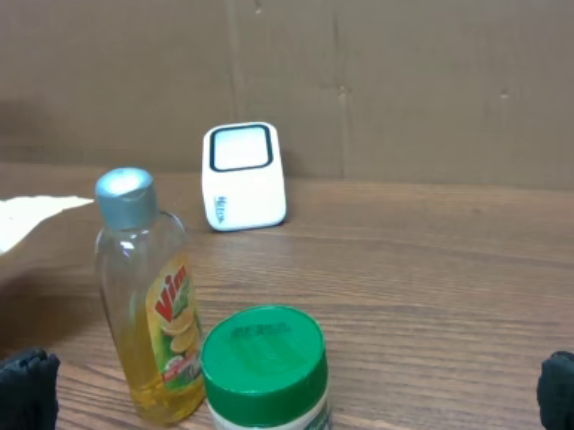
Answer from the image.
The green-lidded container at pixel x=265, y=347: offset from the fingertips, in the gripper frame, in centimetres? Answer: 2.4 centimetres to the left, 10.4 centimetres down and 12.4 centimetres forward
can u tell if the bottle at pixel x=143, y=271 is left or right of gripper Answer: left
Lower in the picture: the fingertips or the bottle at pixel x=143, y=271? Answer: the fingertips
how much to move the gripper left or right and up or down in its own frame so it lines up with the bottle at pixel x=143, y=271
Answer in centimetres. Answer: 9.4 centimetres to the left and 8.0 centimetres down
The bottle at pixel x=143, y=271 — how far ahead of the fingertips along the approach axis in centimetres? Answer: 15.7 centimetres
